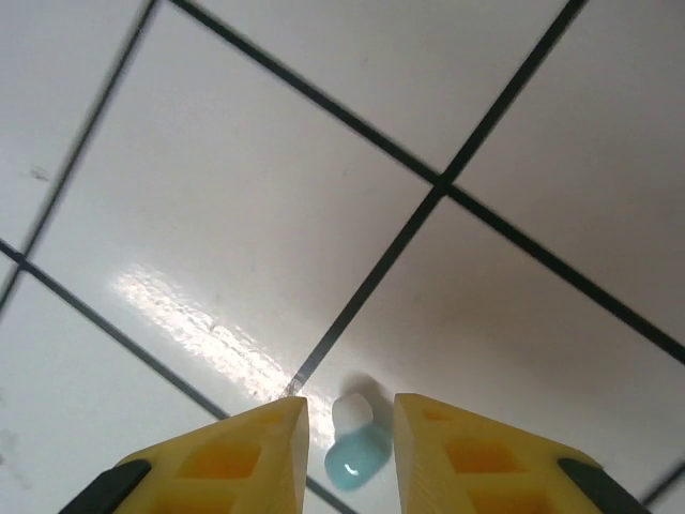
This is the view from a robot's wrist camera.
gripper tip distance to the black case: Not in view.
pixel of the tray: No tray in this image.
teal earbud (x, y): column 356, row 452
